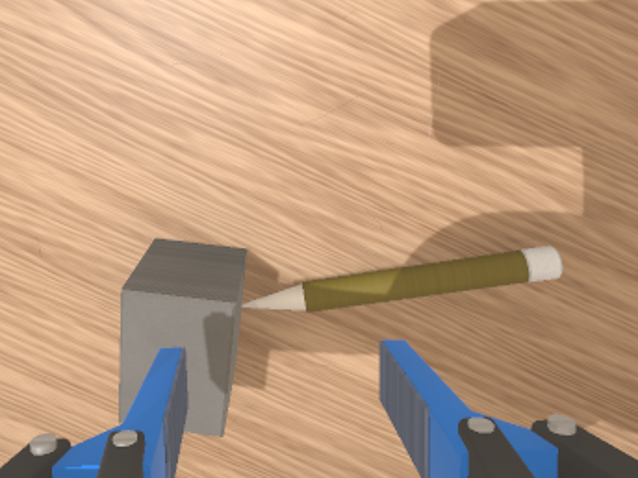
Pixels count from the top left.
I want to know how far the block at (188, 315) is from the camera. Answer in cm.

17.6 centimetres.

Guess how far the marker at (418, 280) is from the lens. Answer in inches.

8.5 inches.

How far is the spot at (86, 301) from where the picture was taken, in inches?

8.9 inches.

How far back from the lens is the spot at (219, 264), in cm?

20.2 centimetres.

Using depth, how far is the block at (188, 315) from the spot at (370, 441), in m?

0.126 metres.

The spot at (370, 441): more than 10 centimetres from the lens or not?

Yes.

